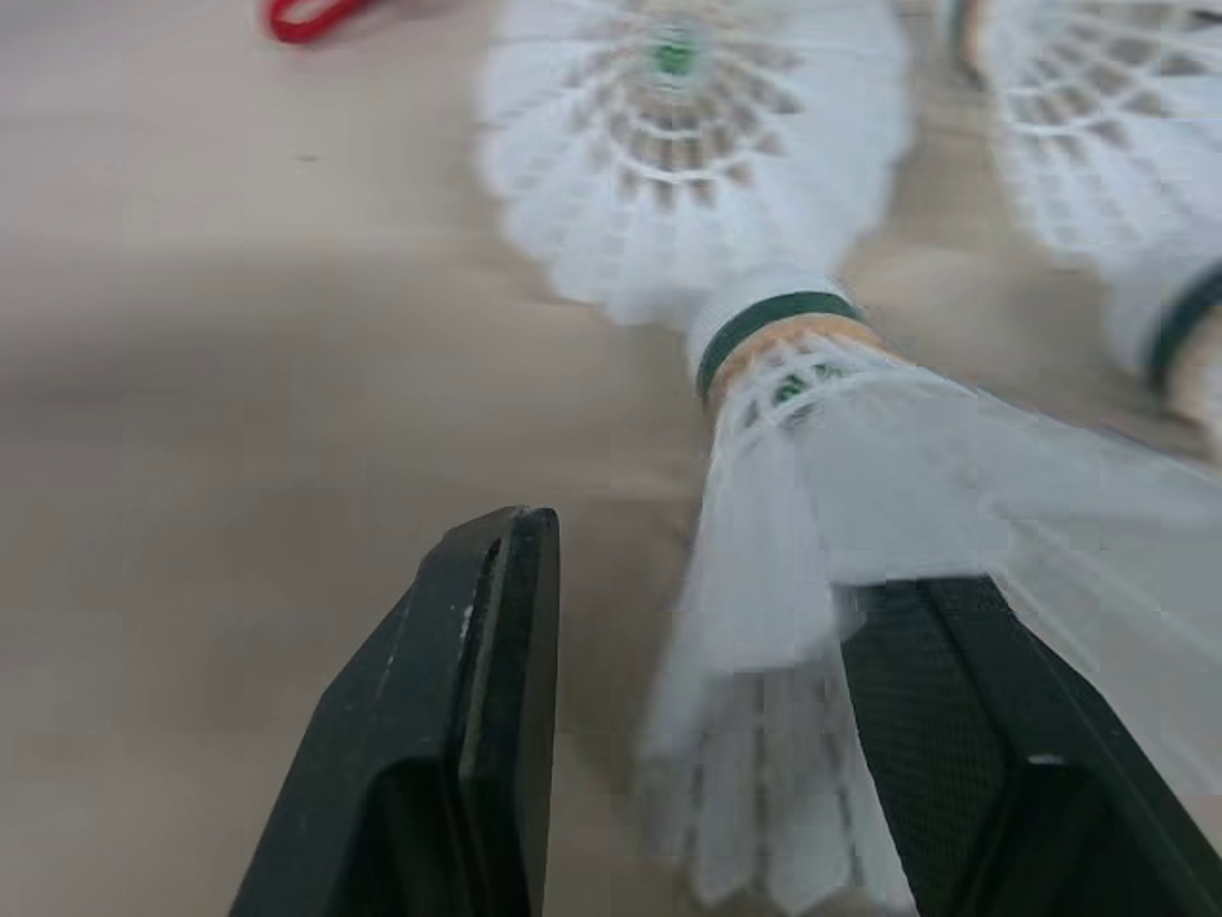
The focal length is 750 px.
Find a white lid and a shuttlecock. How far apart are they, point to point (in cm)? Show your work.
White lid: pixel (770, 281), depth: about 13.5 cm
Shuttlecock: pixel (673, 144), depth: about 15.4 cm
Difference in the image plane: about 3.7 cm
Depth difference = 15.4 - 13.5 = 1.9 cm
Total distance = sqrt(difference in the image plane^2 + depth difference^2) = sqrt(3.7^2 + 1.9^2) = 4.2 cm
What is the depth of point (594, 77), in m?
0.16
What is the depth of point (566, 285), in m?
0.14
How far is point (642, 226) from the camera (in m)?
0.15
